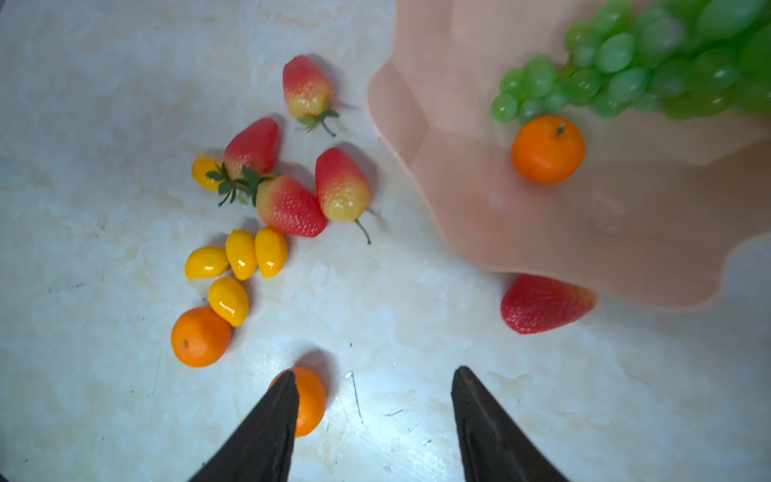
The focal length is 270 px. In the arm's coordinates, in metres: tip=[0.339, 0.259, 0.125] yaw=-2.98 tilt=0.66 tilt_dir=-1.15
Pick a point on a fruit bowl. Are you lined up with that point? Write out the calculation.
Fruit bowl: pixel (635, 229)
Spot straight below the gripper: (407, 331)
Gap right in the picture ≈ 0.139 m
Gap up in the picture ≈ 0.064 m
Picture right, in the arm's axes = (cos(yaw), sin(yaw)) = (cos(-2.98), sin(-2.98)) = (-0.987, -0.161)
Picture up, in the arm's axes = (-sin(yaw), cos(yaw)) = (0.161, -0.987)
Move = gap right × picture right + gap up × picture up = 0.139 × (-0.987, -0.161) + 0.064 × (0.161, -0.987) = (-0.127, -0.086) m
New position = tip + move = (0.339, 0.259) + (-0.127, -0.086) = (0.212, 0.173) m
Distance to move = √((-0.127)² + (-0.086)²) = 0.153 m
Lined up (within 0.02 m)? 0.153 ≥ 0.02, so no
